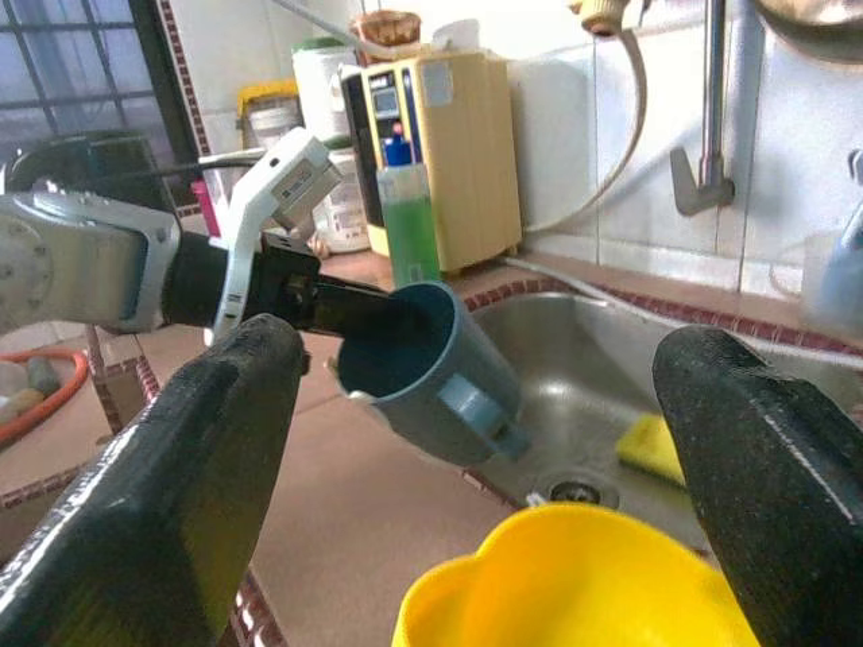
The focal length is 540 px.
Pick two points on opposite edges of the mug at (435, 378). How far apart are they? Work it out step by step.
Physical span ≈ 9.9 cm
Endpoints: (391, 334), (514, 457)
Span in the image = sqrt((514 - 391)^2 + (457 - 334)^2) = 174 px
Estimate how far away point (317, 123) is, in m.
0.921
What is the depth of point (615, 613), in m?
0.215
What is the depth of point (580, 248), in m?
0.761
